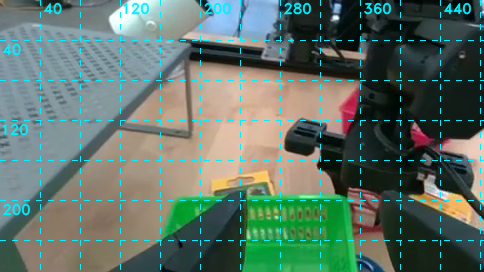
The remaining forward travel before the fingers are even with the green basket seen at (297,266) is 6.4 inches.
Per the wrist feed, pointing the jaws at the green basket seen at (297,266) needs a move down.
